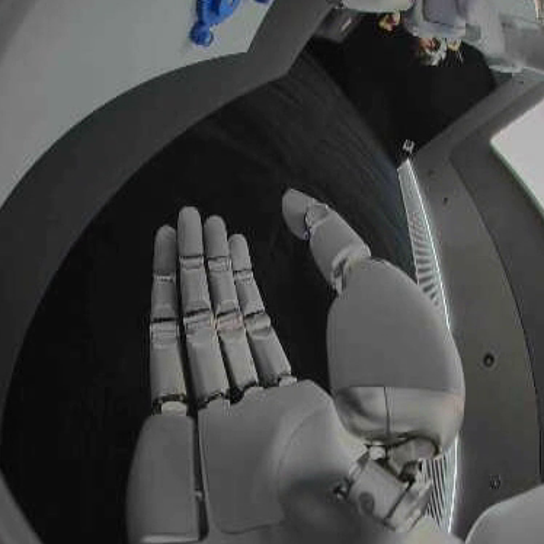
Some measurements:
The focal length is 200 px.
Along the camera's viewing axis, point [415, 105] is one hundred seventy-nine centimetres out.
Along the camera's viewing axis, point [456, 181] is one hundred fifty-four centimetres out.
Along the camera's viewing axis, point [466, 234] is one hundred thirty-three centimetres out.
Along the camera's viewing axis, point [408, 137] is two hundred nineteen centimetres out.
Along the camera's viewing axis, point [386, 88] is one hundred eighty-two centimetres out.
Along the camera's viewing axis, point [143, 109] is eighteen centimetres out.
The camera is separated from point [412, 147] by two hundred twenty-five centimetres.
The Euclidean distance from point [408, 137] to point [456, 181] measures one hundred one centimetres.
